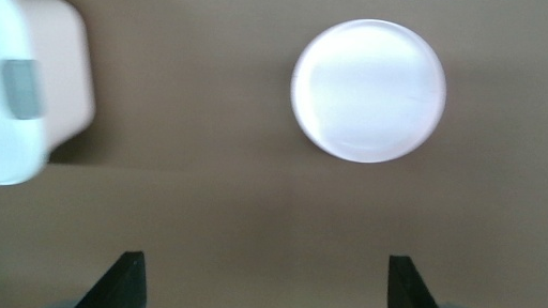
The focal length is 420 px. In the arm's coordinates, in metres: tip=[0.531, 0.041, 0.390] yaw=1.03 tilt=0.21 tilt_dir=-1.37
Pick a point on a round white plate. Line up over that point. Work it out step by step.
Round white plate: at (367, 85)
Going straight down, the gripper lands at: (334, 83)
Offset right in the image ~ 0.043 m
Offset up in the image ~ -0.002 m
Image right, in the arm's axes = (cos(yaw), sin(yaw)) = (cos(1.03), sin(1.03)) = (0.515, 0.857)
Image up, in the arm's axes = (-sin(yaw), cos(yaw)) = (-0.857, 0.515)
Move = offset right * image right + offset up * image up = 0.043 * (0.515, 0.857) + (-0.002) * (-0.857, 0.515) = (0.024, 0.036) m
Target = tip + move = (0.531, 0.041) + (0.024, 0.036) = (0.555, 0.077) m
Length of the move = sqrt(0.024**2 + 0.036**2) = 0.043 m
Lined up before the move (within 0.02 m)? 0.043 >= 0.02, so no
